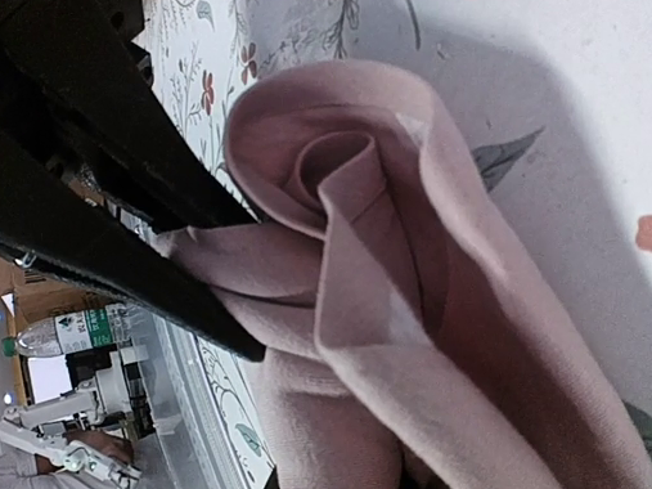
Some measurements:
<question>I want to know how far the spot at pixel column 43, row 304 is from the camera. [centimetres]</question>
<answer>63.2 centimetres</answer>
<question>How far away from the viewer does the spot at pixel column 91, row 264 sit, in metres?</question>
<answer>0.065 metres</answer>
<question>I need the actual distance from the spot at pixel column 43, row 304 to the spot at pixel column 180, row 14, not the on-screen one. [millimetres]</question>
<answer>629 millimetres</answer>
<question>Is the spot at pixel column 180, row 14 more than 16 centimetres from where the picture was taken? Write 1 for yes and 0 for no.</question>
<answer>1</answer>
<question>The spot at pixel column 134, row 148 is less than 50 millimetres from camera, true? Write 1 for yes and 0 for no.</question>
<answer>0</answer>
